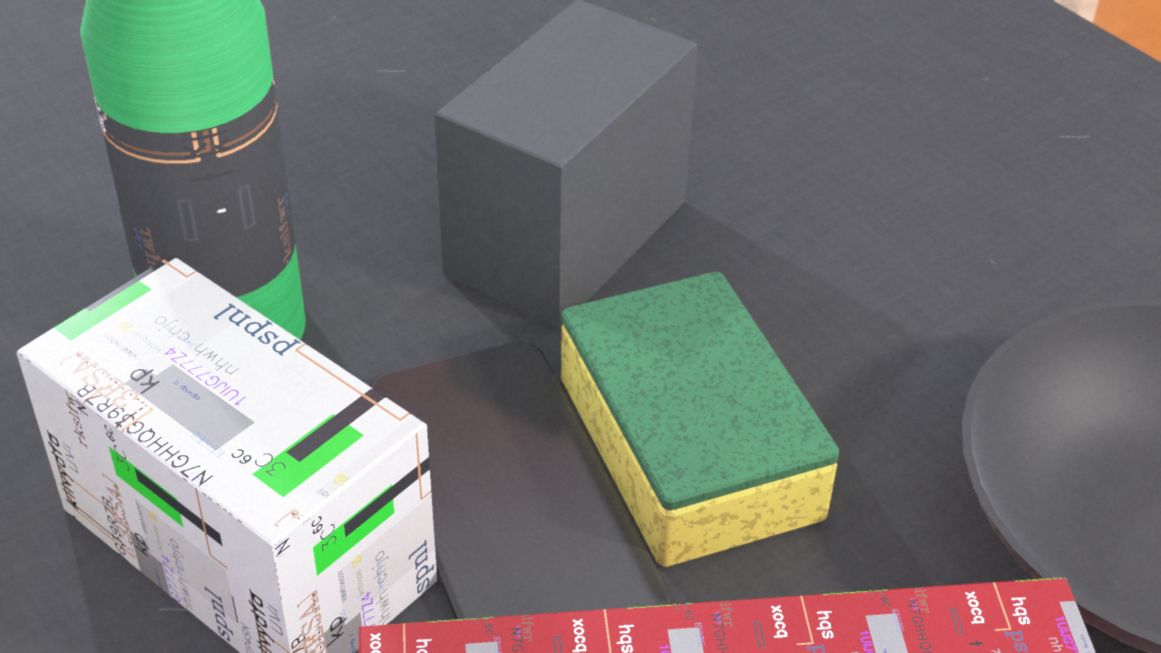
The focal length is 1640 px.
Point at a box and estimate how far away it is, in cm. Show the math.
Position in the image: (235, 463)
Opposite edges: (66, 321), (411, 602)
Size in the image = √((411 − 66)² + (602 − 321)²) = 445 px
Physical size ≈ 14.3 cm
Depth = focal length × physical size ÷ size in the image = 1640 × 14.3 ÷ 445 = 52.7 cm
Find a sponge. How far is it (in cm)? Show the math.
Position in the image: (696, 417)
Opposite edges: (636, 291), (764, 537)
Size in the image = √((764 − 636)² + (537 − 291)²) = 277 px
Physical size ≈ 10.3 cm
Depth = focal length × physical size ÷ size in the image = 1640 × 10.3 ÷ 277 = 61.0 cm
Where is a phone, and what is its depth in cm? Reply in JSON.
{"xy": [520, 491], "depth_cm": 56.7}
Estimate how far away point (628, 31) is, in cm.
64.7
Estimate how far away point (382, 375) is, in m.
0.61
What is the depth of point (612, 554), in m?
0.55
